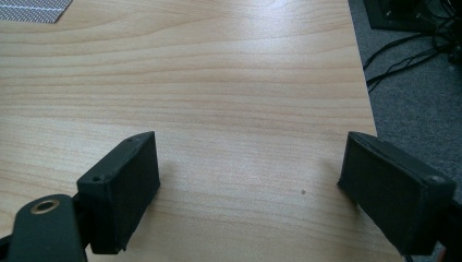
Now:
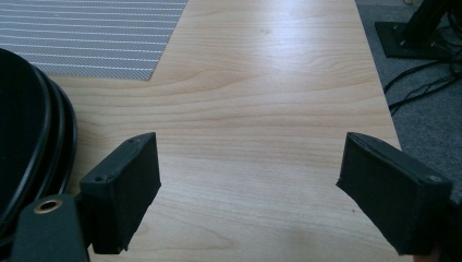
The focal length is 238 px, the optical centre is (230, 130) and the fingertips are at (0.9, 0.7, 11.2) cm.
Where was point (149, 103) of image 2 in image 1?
[51, 52]
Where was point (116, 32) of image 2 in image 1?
out of view
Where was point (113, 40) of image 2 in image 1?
out of view
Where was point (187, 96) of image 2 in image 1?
[104, 44]
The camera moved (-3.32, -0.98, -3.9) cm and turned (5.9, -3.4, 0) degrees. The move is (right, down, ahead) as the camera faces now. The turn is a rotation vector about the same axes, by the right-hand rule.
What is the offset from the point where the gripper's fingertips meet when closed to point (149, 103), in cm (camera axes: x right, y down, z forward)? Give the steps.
Same point in image 1: (51, 52)
Lens distortion: small
With the camera's turn undone = (51, 52) rotated by (-5.9, 3.4, 0) degrees = (77, 81)
Shift in x = 77 - 149 = -72 px
Pixels from centre = 77 - 230 = -153 px
Depth = (focal length × move right - pixels from centre × move ahead) / shift = (238 × (-3.32) - (-153) × (-3.9)) / (-72) = (-790.16 - 596.7) / (-72) = -1386.86 / (-72) = 19.3 cm
Right of the camera = (x - centre x) × depth / focal length = (149 - 230) × 19.3 / 238 = -6.6 cm
Down from the camera = (y - centre y) × depth / focal length = (103 - 130) × 19.3 / 238 = -2.2 cm
Offset = (right, down, depth) - fingertips = (-6.6, -2.2, 19.3) - (0.9, 0.7, 11.2) = (-7.5, -2.9, 8.1) cm
Is that point where the fingertips would close? no
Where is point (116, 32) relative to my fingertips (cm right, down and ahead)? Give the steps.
Same point in image 1: out of view, so can't triangulate
Depth ≈ 24.8 cm
Right of the camera ≈ -12.1 cm
Down from the camera ≈ -10.4 cm
Offset = (right, down, depth) - fingertips = (-12.1, -10.4, 24.8) - (0.9, 0.7, 11.2) = (-13.0, -11.1, 13.6) cm
Is that point where the fingertips would close? no
